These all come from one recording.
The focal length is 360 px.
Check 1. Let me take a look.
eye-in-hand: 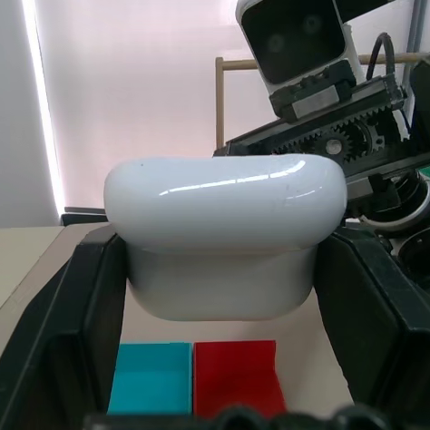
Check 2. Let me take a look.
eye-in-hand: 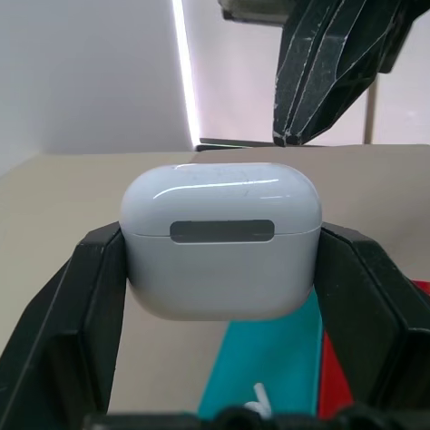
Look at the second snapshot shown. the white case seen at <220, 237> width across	5 cm
